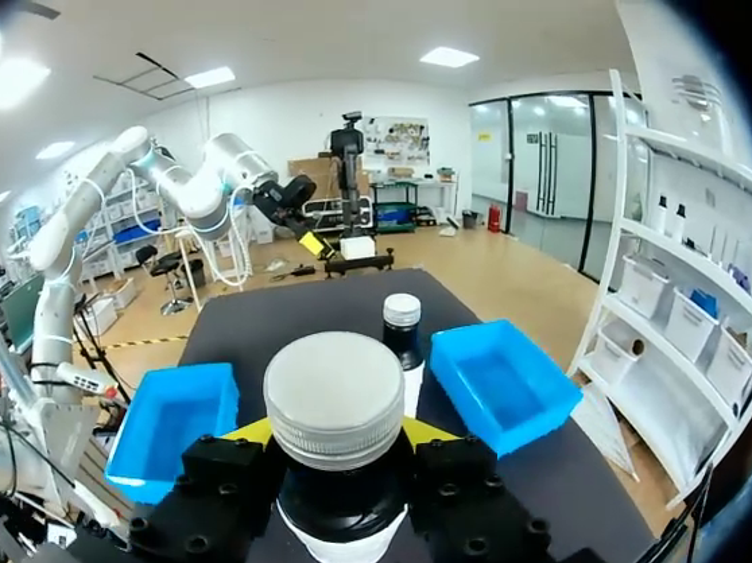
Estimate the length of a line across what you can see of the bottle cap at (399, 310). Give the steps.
Real span ≈ 3.8 cm
Edge pixels: (383, 310), (419, 310)
Span in pixels = 419 − 383 = 36 px
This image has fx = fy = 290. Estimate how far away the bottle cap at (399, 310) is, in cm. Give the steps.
Depth = focal length × real span / span in pixels = 290 × 3.8 / 36 = 30.6 cm
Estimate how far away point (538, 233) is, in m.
3.340
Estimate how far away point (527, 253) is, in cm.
317.9
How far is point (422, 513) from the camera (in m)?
0.068
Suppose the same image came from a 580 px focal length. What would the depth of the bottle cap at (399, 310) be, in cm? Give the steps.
Depth = focal length × real span / span in pixels = 580 × 3.8 / 36 = 61.2 cm
